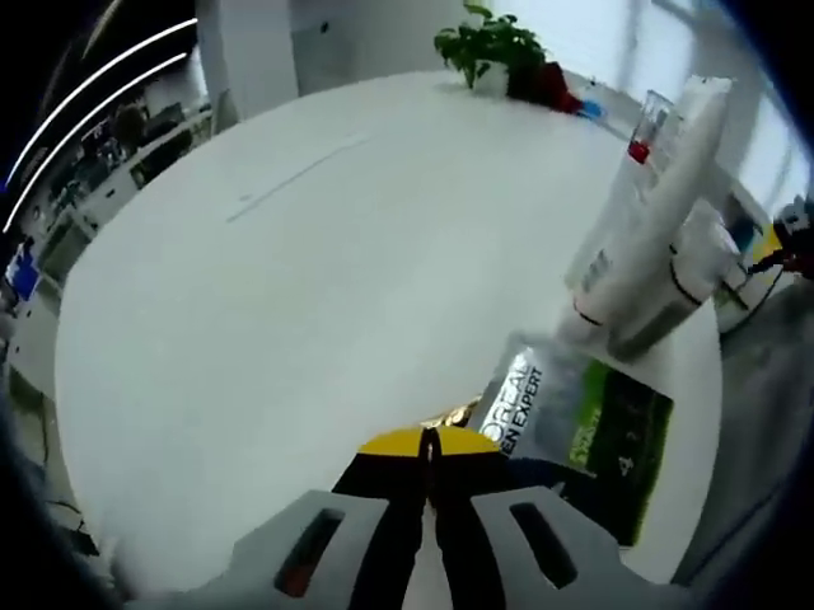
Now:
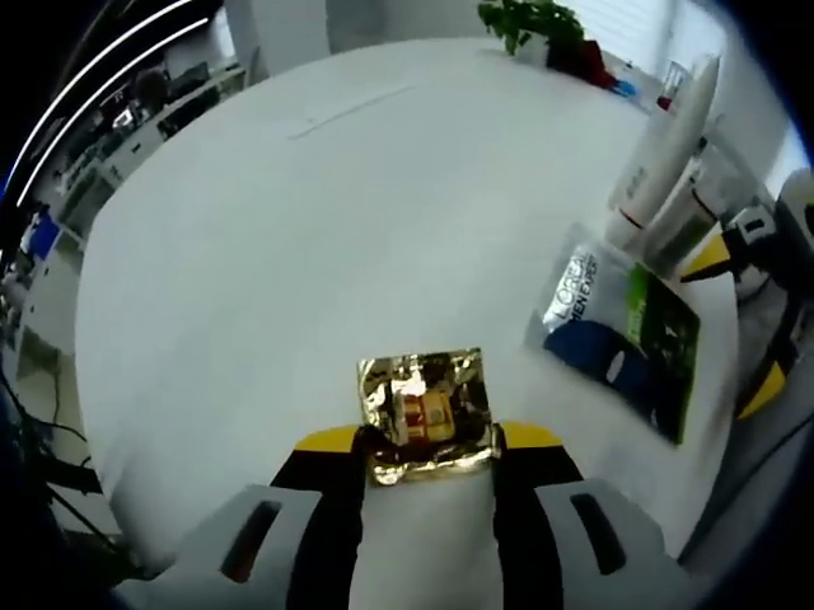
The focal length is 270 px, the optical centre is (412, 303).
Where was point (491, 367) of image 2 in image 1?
hidden
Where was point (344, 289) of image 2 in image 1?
[259, 429]
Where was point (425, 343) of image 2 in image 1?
hidden
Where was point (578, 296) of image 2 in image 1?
[508, 430]
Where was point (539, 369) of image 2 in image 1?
hidden
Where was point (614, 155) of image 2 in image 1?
[578, 201]
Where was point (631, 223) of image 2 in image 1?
[588, 321]
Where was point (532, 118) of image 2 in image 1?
[481, 171]
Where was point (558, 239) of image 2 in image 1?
[494, 351]
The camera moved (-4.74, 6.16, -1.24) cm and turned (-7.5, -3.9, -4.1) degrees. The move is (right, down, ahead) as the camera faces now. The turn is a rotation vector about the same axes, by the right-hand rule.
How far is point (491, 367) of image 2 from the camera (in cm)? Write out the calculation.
Same point in image 1: hidden, so can't triangulate
Depth ≈ 13.7 cm
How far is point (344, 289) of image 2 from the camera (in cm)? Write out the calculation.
Same point in image 1: (259, 429)
Lens distortion: too large to triangulate
Depth ≈ 16.1 cm
